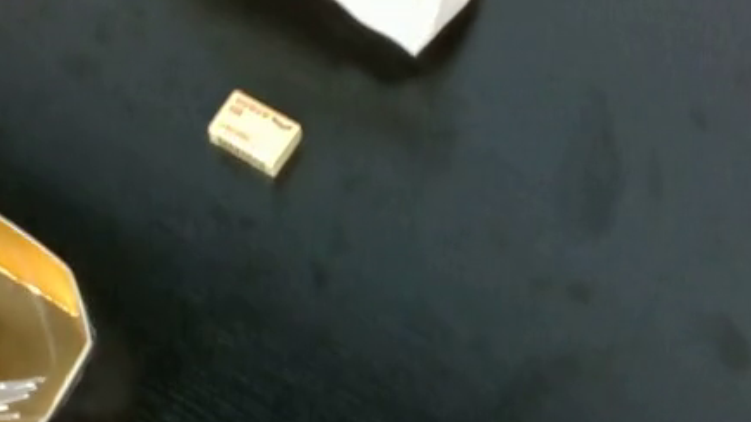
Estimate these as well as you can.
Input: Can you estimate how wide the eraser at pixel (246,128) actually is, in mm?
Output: Looks like 24 mm.
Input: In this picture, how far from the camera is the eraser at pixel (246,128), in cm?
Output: 41.9 cm from the camera.
